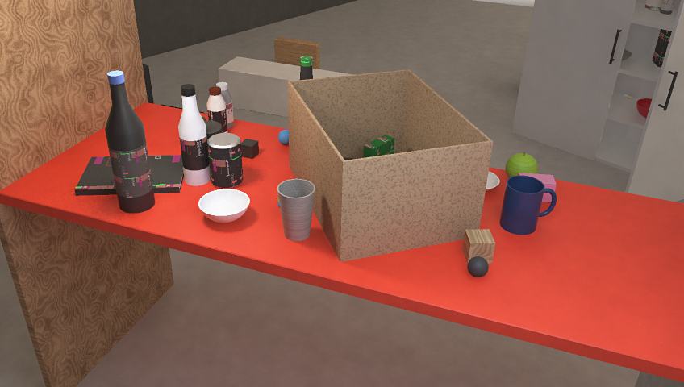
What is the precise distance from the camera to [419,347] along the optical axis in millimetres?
2016

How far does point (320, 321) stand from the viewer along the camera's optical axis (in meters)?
2.106

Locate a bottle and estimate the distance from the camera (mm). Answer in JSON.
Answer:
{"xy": [217, 107], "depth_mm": 1649}

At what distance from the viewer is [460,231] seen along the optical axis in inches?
51.63

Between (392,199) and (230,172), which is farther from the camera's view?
(230,172)

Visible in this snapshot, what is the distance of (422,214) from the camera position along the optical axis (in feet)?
4.121

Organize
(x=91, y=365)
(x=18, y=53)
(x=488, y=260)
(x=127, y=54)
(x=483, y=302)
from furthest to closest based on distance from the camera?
(x=91, y=365)
(x=127, y=54)
(x=18, y=53)
(x=488, y=260)
(x=483, y=302)

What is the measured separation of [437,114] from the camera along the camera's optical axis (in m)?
1.419

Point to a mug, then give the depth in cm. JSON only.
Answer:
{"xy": [523, 204], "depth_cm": 130.6}

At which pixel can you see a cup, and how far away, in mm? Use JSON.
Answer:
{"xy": [296, 207], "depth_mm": 1254}

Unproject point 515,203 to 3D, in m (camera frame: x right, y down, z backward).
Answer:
(0.353, 0.021, -1.314)

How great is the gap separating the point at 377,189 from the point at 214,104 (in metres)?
0.639

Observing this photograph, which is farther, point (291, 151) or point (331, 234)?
point (291, 151)

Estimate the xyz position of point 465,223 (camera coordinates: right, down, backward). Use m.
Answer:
(0.251, 0.061, -1.304)

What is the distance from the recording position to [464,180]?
1.245 metres

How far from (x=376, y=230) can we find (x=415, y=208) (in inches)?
3.46

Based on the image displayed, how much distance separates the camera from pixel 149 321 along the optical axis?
82.21 inches

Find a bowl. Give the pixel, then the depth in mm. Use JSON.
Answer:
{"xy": [224, 205], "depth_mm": 1403}

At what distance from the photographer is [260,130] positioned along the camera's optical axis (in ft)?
5.724

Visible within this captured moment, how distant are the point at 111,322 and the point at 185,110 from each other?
86.4cm

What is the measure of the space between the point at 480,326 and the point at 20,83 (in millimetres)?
1119
